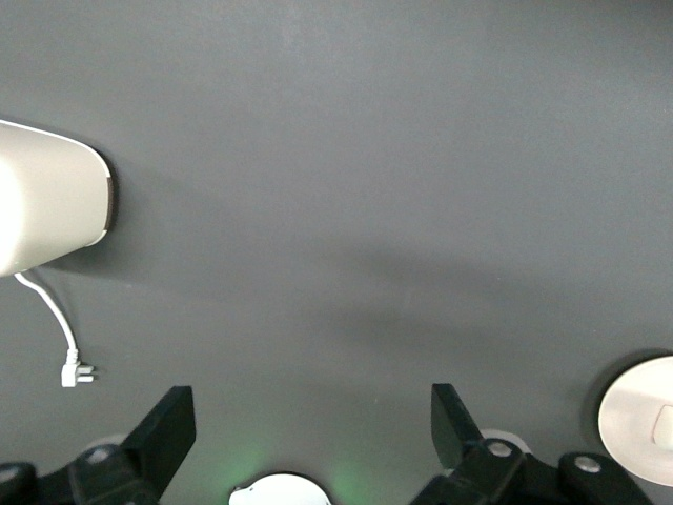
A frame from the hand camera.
Q: Pick the nearer of the spot at pixel (355, 470) and the spot at pixel (313, 245).
A: Between the spot at pixel (355, 470) and the spot at pixel (313, 245), the one more in the foreground is the spot at pixel (313, 245).
Q: Looking at this photo, what's the depth of the loose plug at (74, 370) (cm)?
A: The camera sees the loose plug at (74, 370) at a depth of 59.5 cm.
Q: Estimate depth: the spot at pixel (88, 48). I need it in cm.
A: From the lens, the spot at pixel (88, 48) is about 47.8 cm away.
